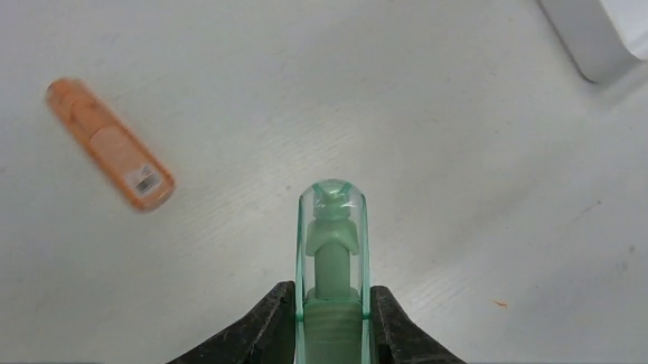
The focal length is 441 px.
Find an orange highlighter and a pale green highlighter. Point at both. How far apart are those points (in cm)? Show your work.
Orange highlighter: pixel (110, 143), depth ≈ 24.3 cm
Pale green highlighter: pixel (332, 298), depth ≈ 13.7 cm
Gap in the image plane ≈ 14.8 cm
Depth gap = 24.3 − 13.7 = 10.6 cm
Total distance = √(gap in the image plane² + depth gap²) = √(14.8² + 10.6²) = 18.2 cm
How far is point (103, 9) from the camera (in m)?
0.258
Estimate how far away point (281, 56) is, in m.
0.286
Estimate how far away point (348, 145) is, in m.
0.294
